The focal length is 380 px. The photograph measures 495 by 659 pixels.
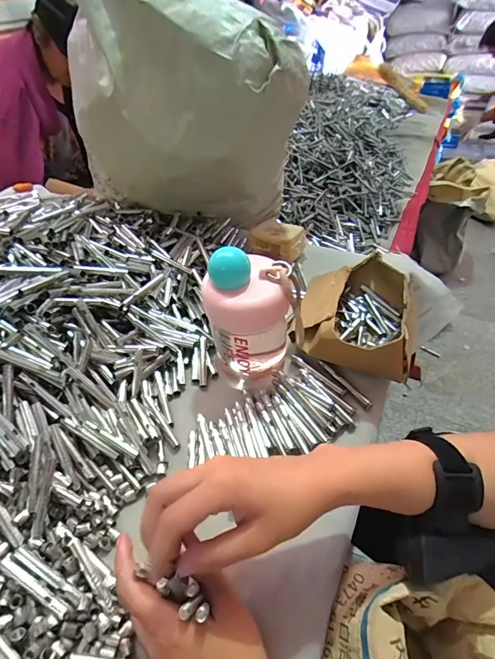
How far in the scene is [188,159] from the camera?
21.42 inches

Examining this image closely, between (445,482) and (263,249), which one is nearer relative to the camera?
(445,482)

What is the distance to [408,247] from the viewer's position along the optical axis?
1.06 metres

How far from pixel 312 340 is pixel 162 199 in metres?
0.40

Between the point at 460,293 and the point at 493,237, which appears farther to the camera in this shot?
the point at 493,237

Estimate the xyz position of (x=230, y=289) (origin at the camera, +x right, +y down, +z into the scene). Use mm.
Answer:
(-17, -39, 376)

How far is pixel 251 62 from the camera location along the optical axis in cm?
44.5

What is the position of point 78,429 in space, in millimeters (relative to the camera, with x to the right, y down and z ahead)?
(-170, 100, 380)

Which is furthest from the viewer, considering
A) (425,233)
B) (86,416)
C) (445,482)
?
(425,233)

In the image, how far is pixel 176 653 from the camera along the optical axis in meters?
0.24

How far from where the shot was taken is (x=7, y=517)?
1.042ft

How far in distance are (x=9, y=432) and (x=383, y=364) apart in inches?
14.96

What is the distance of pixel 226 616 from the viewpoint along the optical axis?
0.26 meters

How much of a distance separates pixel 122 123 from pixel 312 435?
19.20 inches

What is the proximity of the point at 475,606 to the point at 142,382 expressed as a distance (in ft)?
1.23

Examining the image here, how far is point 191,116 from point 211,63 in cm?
6.7

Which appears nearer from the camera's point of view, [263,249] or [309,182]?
[263,249]

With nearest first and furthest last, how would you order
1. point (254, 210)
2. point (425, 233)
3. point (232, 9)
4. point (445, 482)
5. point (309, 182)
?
point (445, 482)
point (232, 9)
point (254, 210)
point (309, 182)
point (425, 233)

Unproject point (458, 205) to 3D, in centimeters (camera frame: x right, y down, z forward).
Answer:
(83.6, -49.1, 150.0)

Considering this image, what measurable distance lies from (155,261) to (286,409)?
30.0 cm

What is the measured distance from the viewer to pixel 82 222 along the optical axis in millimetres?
585

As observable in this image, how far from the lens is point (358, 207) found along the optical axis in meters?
1.07

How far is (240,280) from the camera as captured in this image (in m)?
0.37
